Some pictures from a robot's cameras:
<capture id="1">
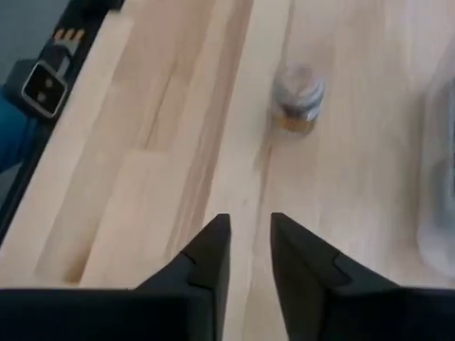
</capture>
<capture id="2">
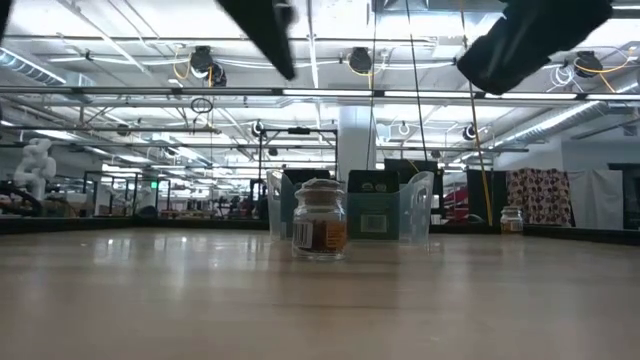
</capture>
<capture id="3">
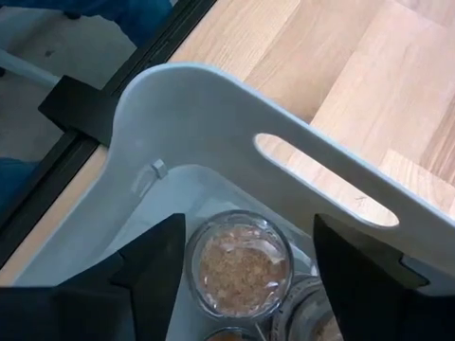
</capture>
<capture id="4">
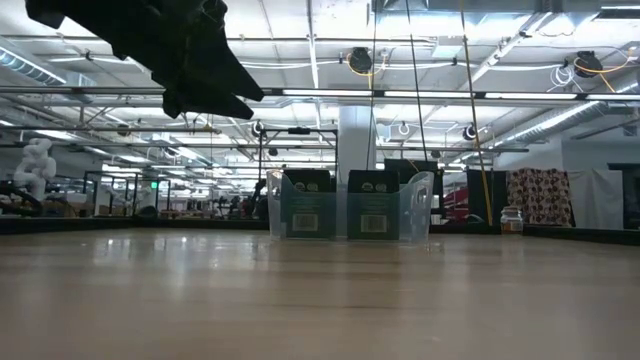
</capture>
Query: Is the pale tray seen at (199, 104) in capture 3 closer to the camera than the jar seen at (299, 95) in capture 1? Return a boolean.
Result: True
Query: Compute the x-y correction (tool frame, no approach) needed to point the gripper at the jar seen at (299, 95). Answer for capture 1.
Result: Right by 5.1 centimeters / up by 2.8 centimeters.
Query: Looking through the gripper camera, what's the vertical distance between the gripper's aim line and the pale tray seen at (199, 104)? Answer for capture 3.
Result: Up by 3.9 centimeters.
